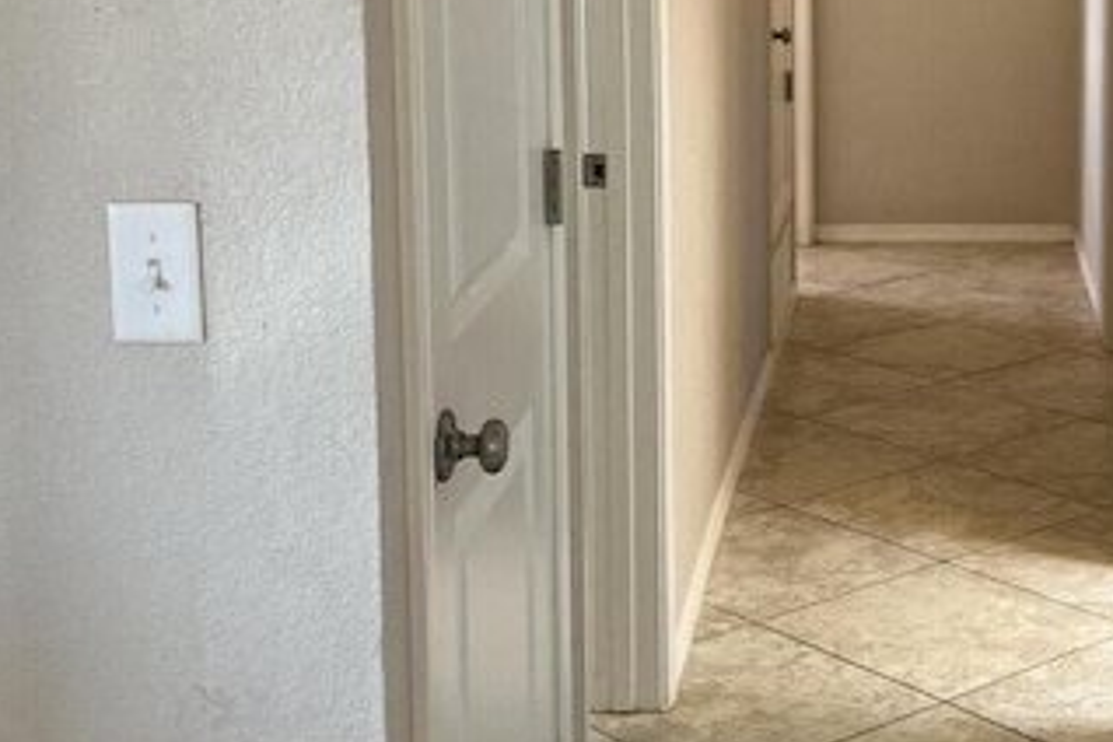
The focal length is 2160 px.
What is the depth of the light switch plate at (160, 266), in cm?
183.3
